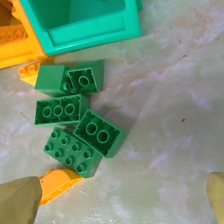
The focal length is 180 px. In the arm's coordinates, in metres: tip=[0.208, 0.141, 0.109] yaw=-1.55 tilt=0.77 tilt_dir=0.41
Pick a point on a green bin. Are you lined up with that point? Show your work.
Green bin: at (86, 28)
Spot straight below the gripper: (158, 172)
Offset right in the image ≈ -0.059 m
Offset up in the image ≈ 0.155 m
Image right, in the arm's axes = (cos(yaw), sin(yaw)) = (cos(-1.55), sin(-1.55)) = (0.021, -1.000)
Image up, in the arm's axes = (-sin(yaw), cos(yaw)) = (1.000, 0.021)
Move = offset right * image right + offset up * image up = -0.059 * (0.021, -1.000) + 0.155 * (1.000, 0.021) = (0.154, 0.062) m
Target = tip + move = (0.208, 0.141) + (0.154, 0.062) = (0.362, 0.203) m
Distance to move = sqrt(0.154^2 + 0.062^2) = 0.166 m
Lined up (within 0.02 m)? 0.166 >= 0.02, so no
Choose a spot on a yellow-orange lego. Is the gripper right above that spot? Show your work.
Yellow-orange lego: at (58, 182)
Spot straight below the gripper: (158, 172)
Offset right in the image ≈ -0.093 m
Offset up in the image ≈ -0.008 m
Image right, in the arm's axes = (cos(yaw), sin(yaw)) = (cos(-1.55), sin(-1.55)) = (0.021, -1.000)
Image up, in the arm's axes = (-sin(yaw), cos(yaw)) = (1.000, 0.021)
Move = offset right * image right + offset up * image up = -0.093 * (0.021, -1.000) + (-0.008) * (1.000, 0.021) = (-0.010, 0.093) m
Target = tip + move = (0.208, 0.141) + (-0.010, 0.093) = (0.198, 0.234) m
Distance to move = sqrt((-0.010)^2 + 0.093^2) = 0.094 m
Lined up (within 0.02 m)? 0.094 >= 0.02, so no
